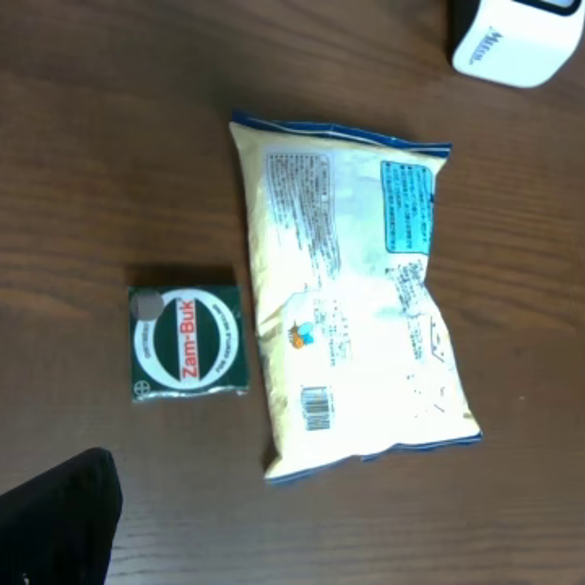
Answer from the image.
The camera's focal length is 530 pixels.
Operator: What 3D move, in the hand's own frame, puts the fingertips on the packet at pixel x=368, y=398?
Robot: Right 0.1 centimetres, down 11.5 centimetres, forward 17.4 centimetres.
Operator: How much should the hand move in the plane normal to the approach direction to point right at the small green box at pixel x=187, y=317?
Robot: Left 10.0 centimetres, down 7.0 centimetres.
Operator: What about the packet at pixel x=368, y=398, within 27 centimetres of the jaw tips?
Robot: Yep.
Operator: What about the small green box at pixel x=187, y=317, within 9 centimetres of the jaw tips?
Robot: Nope.
